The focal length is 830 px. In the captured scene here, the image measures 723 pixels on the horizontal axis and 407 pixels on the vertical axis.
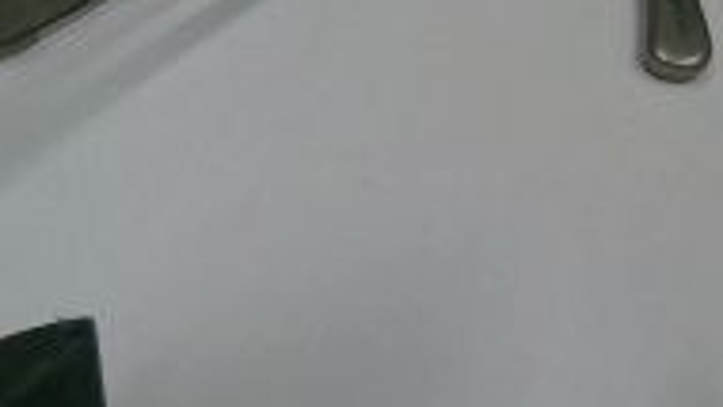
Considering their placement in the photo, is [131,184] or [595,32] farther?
[595,32]

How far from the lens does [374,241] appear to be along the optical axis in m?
0.173

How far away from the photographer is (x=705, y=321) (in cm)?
16.0

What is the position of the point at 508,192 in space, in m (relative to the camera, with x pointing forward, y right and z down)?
(0.185, 0.033, -0.002)

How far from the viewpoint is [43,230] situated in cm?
17.4

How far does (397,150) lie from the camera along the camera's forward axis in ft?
0.634

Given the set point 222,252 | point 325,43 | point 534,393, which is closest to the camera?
point 534,393

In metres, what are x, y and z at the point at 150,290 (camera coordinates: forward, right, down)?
(0.163, -0.041, 0.017)

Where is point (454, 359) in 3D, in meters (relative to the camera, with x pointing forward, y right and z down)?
(0.153, 0.018, 0.029)

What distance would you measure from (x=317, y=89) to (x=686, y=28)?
10.3 centimetres

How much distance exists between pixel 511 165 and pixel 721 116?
60 millimetres

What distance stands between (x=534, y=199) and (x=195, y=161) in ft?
0.249

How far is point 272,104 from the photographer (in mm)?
204

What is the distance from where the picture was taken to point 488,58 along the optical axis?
0.219m

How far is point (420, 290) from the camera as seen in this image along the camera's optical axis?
0.164 meters

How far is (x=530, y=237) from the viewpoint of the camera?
0.175 meters

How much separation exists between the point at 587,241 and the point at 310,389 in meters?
0.069

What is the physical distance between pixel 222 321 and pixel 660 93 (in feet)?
0.418

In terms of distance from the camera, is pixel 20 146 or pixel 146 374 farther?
pixel 20 146

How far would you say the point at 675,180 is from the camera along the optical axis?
0.620ft

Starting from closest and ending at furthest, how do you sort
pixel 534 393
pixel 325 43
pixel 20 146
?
pixel 534 393
pixel 20 146
pixel 325 43

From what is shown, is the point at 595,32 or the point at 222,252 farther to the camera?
the point at 595,32

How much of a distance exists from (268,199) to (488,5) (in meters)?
0.096
